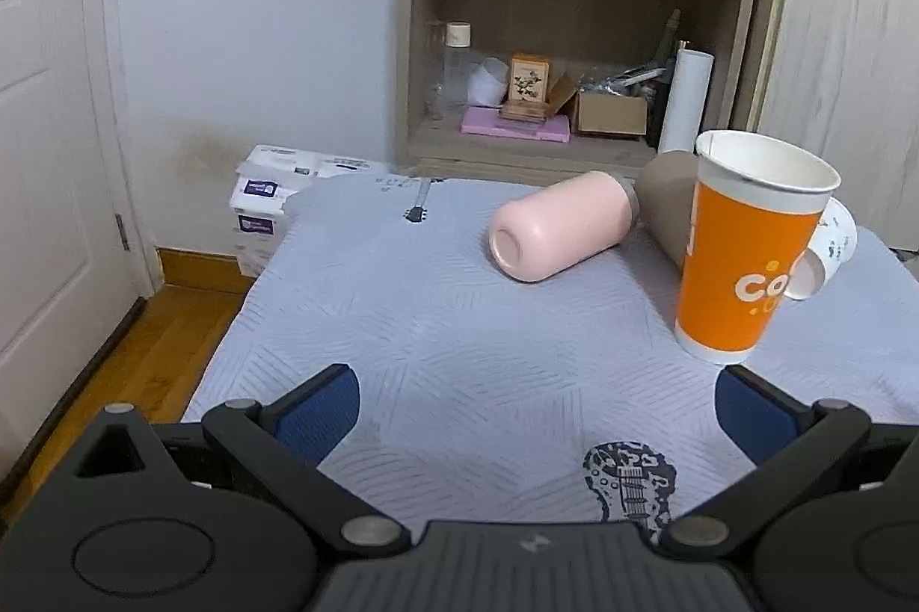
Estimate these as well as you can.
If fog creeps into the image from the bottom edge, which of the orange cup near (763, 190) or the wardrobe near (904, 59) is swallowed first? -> The orange cup.
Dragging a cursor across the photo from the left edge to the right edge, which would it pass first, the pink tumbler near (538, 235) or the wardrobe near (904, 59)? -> The pink tumbler.
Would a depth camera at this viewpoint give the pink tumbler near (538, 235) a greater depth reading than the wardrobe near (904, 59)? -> No.
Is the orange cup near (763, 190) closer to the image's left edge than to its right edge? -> No.
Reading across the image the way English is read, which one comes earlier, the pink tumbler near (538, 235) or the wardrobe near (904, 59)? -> The pink tumbler.
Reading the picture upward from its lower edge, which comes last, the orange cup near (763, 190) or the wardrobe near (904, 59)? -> The wardrobe.
